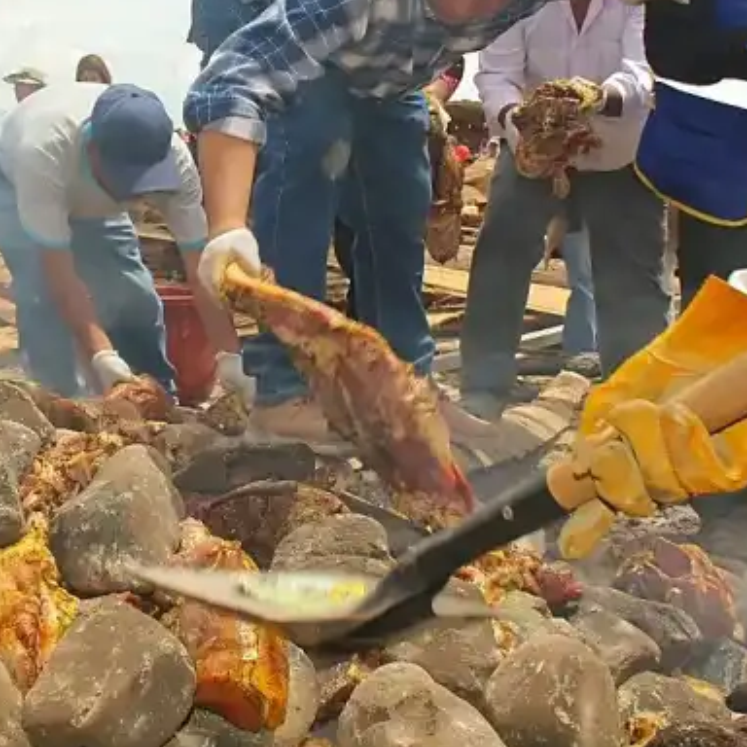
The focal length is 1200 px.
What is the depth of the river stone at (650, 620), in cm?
261.3
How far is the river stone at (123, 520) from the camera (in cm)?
245.5
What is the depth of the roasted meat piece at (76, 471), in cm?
281.6
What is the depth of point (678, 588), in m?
2.863
